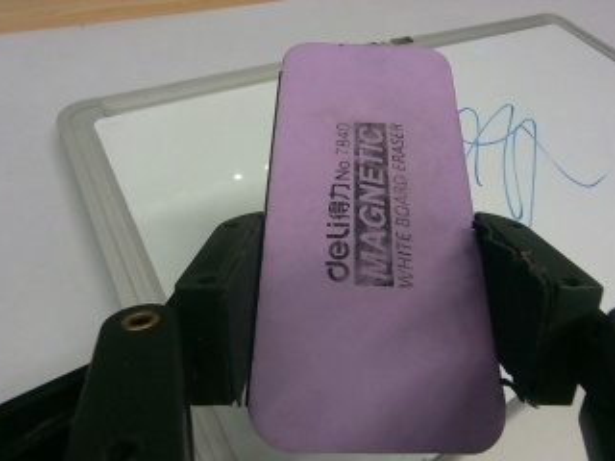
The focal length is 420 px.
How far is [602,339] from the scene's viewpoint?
0.210 ft

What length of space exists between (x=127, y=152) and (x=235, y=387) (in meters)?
0.187

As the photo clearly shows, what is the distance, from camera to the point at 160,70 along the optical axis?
0.941 ft

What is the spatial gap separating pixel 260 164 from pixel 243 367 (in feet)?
0.545

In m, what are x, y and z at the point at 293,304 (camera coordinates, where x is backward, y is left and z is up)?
(-0.088, 0.003, -0.016)

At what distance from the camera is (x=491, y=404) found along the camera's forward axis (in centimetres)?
8.0

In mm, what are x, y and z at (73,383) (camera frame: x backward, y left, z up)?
(-68, 37, -24)

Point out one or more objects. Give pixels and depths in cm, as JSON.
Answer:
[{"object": "scribble", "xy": [512, 160], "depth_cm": 26.0}, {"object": "eraser", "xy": [368, 250], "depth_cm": 9.3}]

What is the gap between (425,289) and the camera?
0.292 feet

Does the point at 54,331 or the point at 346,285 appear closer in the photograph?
the point at 346,285

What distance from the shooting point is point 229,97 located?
26.8 cm

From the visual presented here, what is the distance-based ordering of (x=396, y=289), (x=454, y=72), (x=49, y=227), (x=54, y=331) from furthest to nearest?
(x=454, y=72) > (x=49, y=227) > (x=54, y=331) > (x=396, y=289)

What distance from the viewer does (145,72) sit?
11.18 inches

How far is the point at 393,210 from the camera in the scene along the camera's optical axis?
0.097 metres

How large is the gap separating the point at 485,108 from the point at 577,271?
253mm

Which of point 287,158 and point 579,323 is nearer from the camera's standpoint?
point 579,323

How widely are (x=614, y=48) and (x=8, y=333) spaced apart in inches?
19.66

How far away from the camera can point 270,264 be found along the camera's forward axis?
0.302 ft
